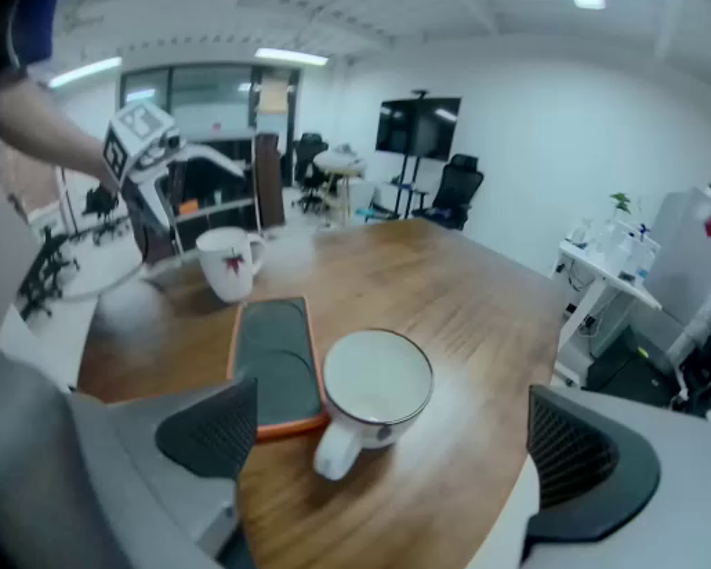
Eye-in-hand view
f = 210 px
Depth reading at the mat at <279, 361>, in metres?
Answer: 0.221
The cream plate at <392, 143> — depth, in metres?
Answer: not in frame
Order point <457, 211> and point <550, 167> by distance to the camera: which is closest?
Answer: point <550, 167>
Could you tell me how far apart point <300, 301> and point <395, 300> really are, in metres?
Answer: 0.161
